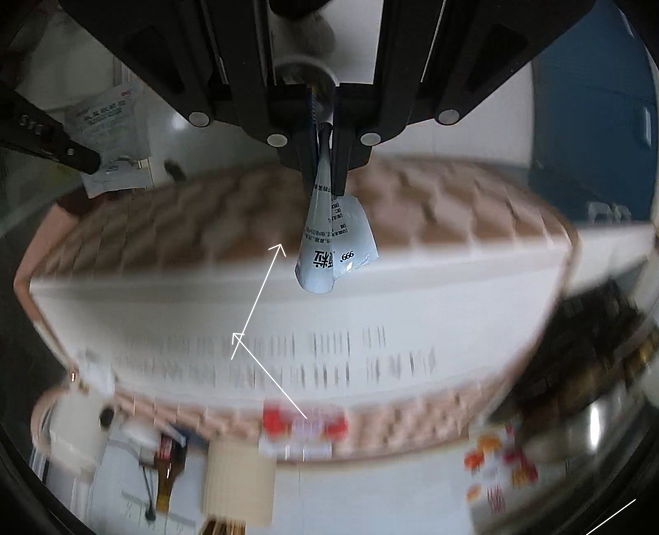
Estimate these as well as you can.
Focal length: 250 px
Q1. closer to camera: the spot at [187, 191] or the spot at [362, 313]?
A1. Between the spot at [187, 191] and the spot at [362, 313], the one that comes first in depth is the spot at [362, 313].

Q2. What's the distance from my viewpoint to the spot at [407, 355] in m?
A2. Along the camera's viewing axis, the spot at [407, 355] is 0.272 m out.

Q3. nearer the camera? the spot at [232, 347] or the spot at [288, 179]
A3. Of the spot at [232, 347] and the spot at [288, 179], the one in front from the camera's view is the spot at [232, 347].

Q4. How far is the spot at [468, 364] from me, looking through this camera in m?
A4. In camera coordinates, the spot at [468, 364] has a depth of 0.303 m.

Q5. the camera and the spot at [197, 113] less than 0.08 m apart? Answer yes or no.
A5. Yes

